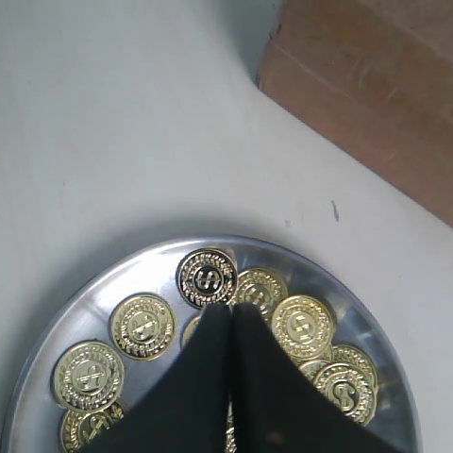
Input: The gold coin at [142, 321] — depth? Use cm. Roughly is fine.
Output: The depth is 25cm.
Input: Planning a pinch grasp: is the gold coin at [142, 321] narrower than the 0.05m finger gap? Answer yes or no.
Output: Yes
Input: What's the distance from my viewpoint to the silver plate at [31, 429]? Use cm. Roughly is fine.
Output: Roughly 23cm.
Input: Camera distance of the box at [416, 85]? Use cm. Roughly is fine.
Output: That's 23cm.
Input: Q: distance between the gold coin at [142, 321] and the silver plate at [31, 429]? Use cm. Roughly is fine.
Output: Roughly 7cm in a straight line.
